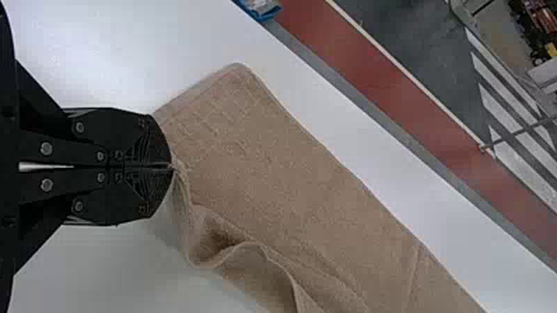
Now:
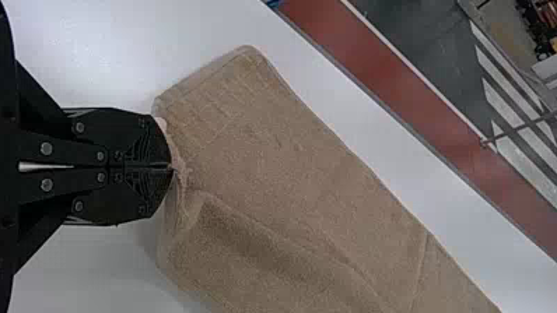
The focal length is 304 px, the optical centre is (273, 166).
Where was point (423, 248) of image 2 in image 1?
[415, 259]
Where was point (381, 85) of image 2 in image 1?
[378, 93]
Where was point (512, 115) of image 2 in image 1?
[510, 120]
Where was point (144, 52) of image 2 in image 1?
[134, 72]
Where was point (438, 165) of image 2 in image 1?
[430, 175]
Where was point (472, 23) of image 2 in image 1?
[467, 29]
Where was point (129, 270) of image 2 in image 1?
[116, 290]
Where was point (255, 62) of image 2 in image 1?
[244, 79]
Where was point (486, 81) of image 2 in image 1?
[482, 87]
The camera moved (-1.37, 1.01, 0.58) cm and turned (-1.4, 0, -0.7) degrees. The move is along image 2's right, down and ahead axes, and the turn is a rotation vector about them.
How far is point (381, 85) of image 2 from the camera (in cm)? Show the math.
Match in image 1: (378, 93)
Lens distortion: small
Without the rotation = (378, 93) rotated by (1.4, 0, 0.7) degrees = (380, 86)
Disparity in x = 380 − 381 = -1 px, too small to triangulate
Estimated depth ≈ 242.2 cm
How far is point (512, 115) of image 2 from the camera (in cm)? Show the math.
Match in image 1: (510, 120)
Lens distortion: small
Without the rotation = (510, 120) rotated by (1.4, 0, 0.7) degrees = (512, 115)
Disparity in x = 512 − 512 = 0 px, too small to triangulate
Estimated depth ≈ 430.5 cm
